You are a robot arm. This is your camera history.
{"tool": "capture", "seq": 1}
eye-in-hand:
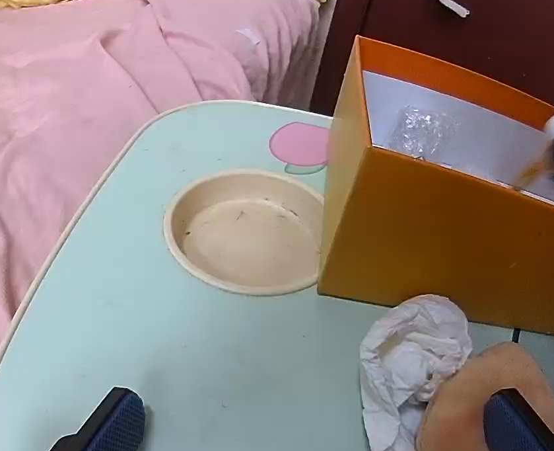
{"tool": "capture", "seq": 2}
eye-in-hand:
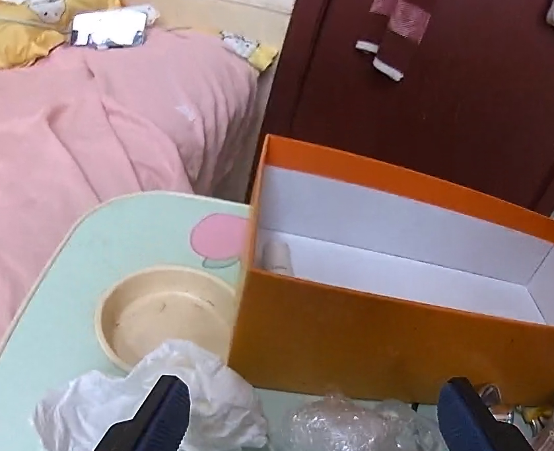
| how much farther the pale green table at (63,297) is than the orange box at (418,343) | 4.1 cm |
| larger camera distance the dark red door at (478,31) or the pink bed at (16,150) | the dark red door |
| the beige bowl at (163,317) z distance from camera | 21.2 cm |
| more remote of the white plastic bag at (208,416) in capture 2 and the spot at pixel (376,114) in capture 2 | the spot at pixel (376,114) in capture 2 |
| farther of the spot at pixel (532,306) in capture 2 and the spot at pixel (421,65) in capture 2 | the spot at pixel (421,65) in capture 2 |
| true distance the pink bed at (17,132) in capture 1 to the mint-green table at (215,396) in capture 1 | 30.3 cm |
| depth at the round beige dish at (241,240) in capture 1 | 19.1 cm |
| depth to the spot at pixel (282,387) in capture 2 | 17.1 cm |
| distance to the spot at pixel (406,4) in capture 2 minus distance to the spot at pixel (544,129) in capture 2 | -15.3 cm |
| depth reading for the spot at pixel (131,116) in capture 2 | 45.3 cm |
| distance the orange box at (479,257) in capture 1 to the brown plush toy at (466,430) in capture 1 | 6.1 cm |
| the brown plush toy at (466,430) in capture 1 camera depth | 9.4 cm |
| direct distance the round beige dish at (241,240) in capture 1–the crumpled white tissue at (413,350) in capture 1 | 10.1 cm |
